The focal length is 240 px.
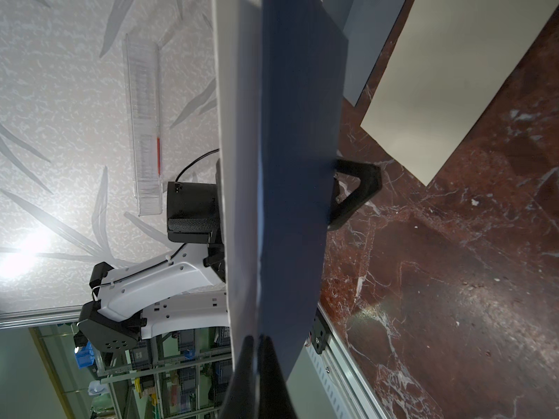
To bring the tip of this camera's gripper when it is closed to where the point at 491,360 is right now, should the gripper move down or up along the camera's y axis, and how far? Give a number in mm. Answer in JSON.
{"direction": "down", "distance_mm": 76}

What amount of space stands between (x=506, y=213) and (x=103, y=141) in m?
0.738

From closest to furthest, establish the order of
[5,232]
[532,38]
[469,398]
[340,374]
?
[532,38]
[469,398]
[340,374]
[5,232]

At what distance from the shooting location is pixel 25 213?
0.551 meters

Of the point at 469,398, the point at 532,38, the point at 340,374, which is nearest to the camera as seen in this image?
the point at 532,38

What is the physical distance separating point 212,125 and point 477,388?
2.148ft

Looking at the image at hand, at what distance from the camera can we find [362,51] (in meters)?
0.373

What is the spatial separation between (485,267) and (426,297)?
0.237 feet

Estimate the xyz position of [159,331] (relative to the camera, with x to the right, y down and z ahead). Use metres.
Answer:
(-0.205, 0.194, 0.381)

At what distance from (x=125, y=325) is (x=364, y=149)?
1.467 ft

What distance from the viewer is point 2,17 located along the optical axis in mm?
411

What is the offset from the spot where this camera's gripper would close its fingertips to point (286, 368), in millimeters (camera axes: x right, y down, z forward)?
(13, 34, 41)

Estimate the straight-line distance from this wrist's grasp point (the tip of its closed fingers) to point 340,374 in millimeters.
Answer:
427

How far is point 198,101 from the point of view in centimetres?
59.7

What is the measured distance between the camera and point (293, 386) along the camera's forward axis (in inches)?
24.88

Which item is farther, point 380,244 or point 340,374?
point 340,374

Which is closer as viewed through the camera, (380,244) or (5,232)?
(380,244)

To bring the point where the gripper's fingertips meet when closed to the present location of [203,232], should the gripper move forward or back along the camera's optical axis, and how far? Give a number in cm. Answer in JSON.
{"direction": "forward", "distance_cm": 17.7}

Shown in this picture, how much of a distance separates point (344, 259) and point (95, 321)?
0.391 m

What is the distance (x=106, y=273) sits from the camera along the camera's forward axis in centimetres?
34.2

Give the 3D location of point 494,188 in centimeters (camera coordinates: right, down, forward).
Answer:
(18.7, -1.8, 22.9)

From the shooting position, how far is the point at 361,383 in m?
0.390

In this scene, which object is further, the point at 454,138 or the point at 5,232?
the point at 5,232

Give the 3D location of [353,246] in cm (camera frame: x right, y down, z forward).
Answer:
(11.9, 5.7, 40.1)

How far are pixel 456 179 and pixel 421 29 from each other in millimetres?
164

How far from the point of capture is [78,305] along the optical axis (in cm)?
70.8

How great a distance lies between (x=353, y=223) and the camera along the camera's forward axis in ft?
1.311
